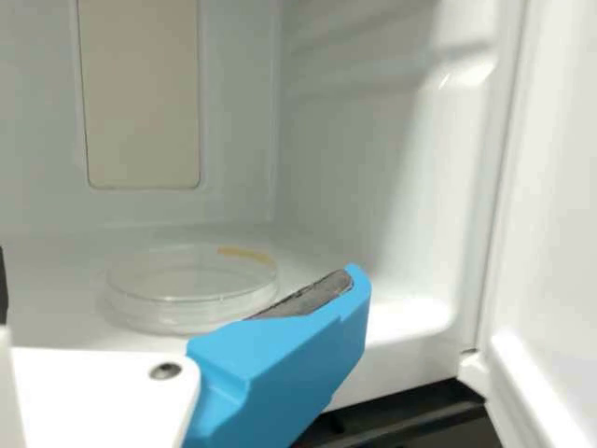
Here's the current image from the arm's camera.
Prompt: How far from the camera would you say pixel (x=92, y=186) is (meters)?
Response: roughly 0.381 meters

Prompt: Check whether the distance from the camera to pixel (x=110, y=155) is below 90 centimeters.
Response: yes

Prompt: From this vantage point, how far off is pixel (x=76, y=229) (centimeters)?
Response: roughly 38.2 centimeters

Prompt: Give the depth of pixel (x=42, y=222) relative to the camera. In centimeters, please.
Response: roughly 37.3 centimeters

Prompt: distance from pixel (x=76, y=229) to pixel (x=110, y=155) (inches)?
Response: roughly 2.9 inches

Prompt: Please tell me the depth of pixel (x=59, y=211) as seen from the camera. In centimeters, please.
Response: roughly 37.7 centimeters

